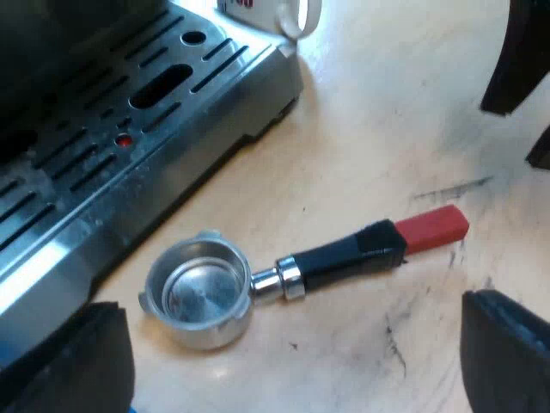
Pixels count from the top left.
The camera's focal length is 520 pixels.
Q1. The spot at (62, 267) is less than 10 cm from camera, true? Return a boolean.
A1. false

Q2. Work out how far the spot at (225, 144) is from the camera's viewpoint. Measure in centimeters.
A2. about 37.4 cm

Q3. the depth at the spot at (404, 196)? Measure in centimeters.
A3. about 38.8 cm

Q4. What depth would a depth sensor at the camera report for the spot at (465, 255)? Measure in centimeters.
A4. about 35.9 cm

